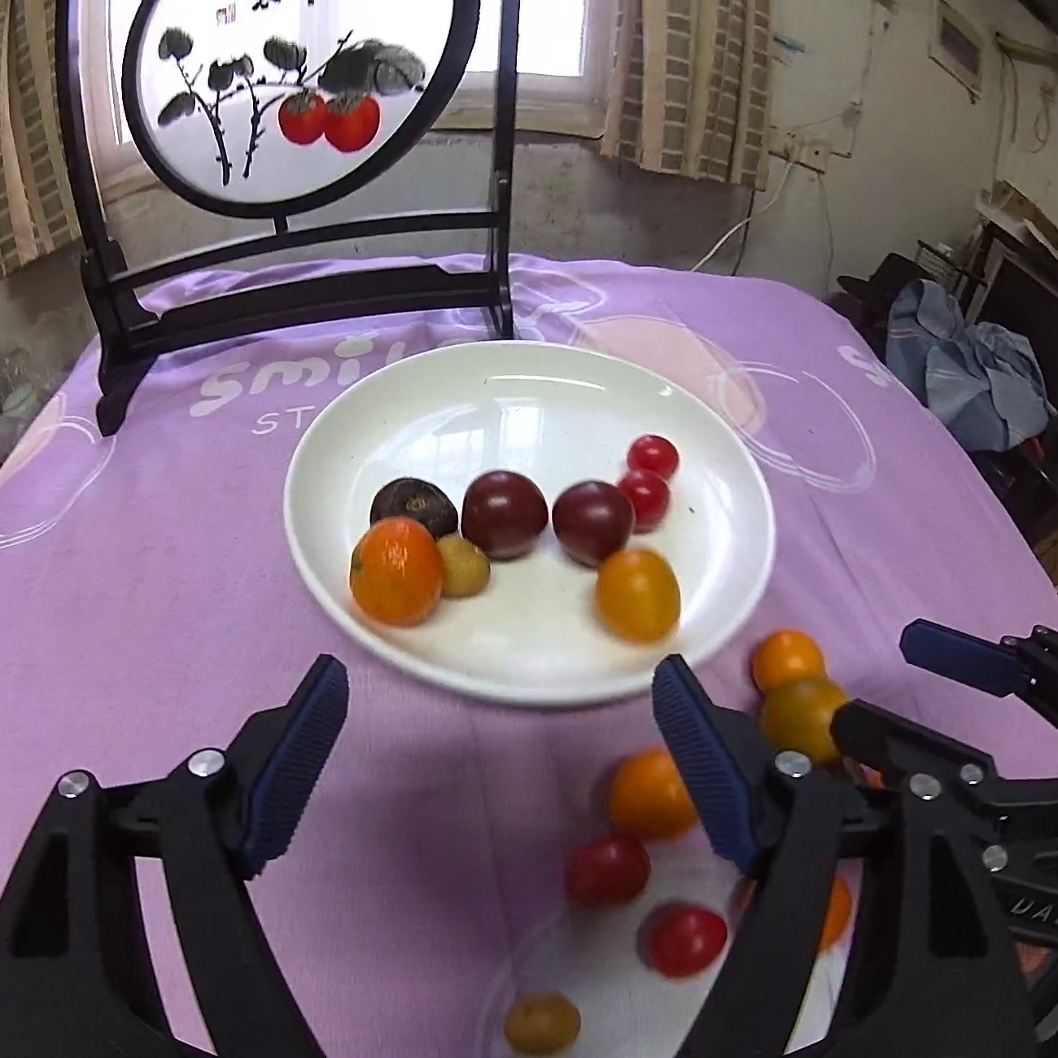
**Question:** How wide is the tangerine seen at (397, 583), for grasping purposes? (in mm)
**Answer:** ~38 mm

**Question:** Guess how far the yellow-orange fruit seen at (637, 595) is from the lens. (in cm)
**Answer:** ~19.3 cm

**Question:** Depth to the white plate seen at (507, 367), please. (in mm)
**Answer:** ~328 mm

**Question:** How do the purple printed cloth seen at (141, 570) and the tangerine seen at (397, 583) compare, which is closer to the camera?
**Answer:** The tangerine

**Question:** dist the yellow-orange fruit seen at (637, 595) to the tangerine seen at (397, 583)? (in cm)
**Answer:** ~9.5 cm

